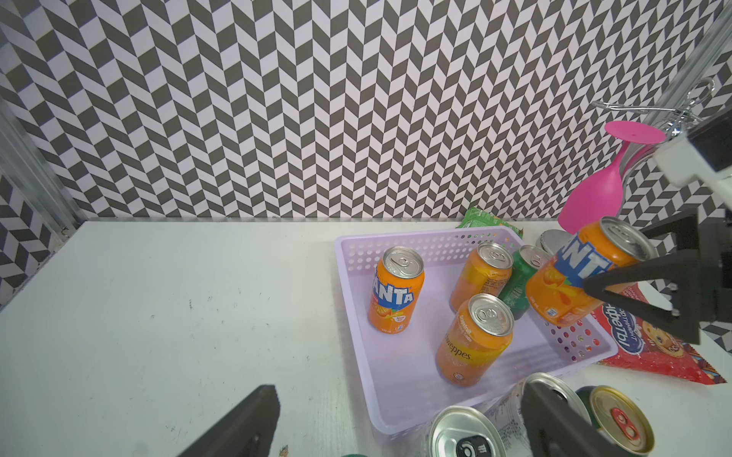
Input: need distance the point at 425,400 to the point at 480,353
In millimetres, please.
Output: 97
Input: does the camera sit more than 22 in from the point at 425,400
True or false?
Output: False
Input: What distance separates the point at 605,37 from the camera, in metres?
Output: 0.473
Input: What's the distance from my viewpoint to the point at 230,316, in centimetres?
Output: 36.0
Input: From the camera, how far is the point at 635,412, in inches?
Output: 9.8
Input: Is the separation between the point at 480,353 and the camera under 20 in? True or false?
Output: True
